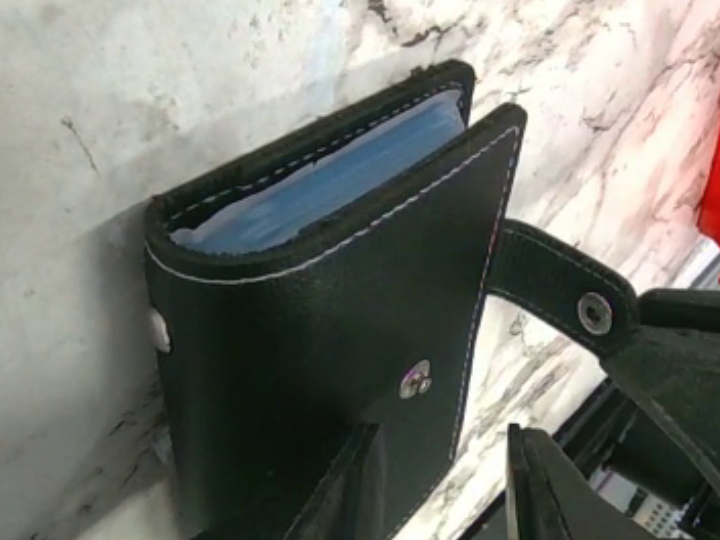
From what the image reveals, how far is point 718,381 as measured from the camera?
15.1cm

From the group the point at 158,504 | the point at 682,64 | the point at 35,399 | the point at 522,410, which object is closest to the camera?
the point at 35,399

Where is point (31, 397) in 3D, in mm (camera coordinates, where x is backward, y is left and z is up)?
(-110, 42, -17)

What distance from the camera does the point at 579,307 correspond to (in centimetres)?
16.5

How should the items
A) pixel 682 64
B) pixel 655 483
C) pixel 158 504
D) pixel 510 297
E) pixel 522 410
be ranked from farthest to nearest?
pixel 655 483 → pixel 522 410 → pixel 682 64 → pixel 510 297 → pixel 158 504

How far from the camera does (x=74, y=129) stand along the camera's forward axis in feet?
0.32

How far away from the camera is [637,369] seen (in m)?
0.16

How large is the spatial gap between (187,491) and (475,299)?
0.218 ft

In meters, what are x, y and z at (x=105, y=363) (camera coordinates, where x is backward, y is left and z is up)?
(-0.118, 0.035, -0.013)

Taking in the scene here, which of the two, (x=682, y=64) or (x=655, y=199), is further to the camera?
(x=655, y=199)

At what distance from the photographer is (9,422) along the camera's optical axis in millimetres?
109

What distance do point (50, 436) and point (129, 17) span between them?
2.26 inches

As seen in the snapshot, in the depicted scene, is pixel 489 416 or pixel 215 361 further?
pixel 489 416

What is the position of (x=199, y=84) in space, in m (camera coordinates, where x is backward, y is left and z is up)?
(-0.108, 0.020, 0.023)

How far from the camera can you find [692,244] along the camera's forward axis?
0.45 meters

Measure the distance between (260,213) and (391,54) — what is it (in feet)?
0.13

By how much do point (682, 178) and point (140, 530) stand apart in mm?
288

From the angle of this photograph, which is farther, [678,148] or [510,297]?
[678,148]

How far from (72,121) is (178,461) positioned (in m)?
0.06

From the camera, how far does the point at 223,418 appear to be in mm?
120

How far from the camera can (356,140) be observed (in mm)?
130

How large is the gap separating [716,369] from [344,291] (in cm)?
8.0

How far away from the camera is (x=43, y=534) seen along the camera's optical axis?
124 mm
